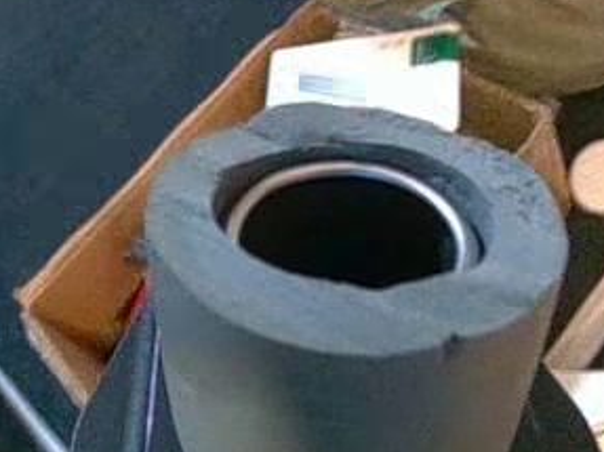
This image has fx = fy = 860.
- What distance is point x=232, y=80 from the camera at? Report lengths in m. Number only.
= 0.907
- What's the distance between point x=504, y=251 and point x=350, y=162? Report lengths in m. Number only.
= 0.014
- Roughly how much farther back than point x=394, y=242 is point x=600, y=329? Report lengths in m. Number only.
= 0.761
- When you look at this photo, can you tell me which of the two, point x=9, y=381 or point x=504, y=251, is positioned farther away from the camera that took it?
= point x=9, y=381
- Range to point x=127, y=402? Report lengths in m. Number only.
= 0.075
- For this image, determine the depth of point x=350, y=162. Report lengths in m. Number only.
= 0.071
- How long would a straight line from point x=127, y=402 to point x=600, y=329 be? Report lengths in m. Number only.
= 0.817
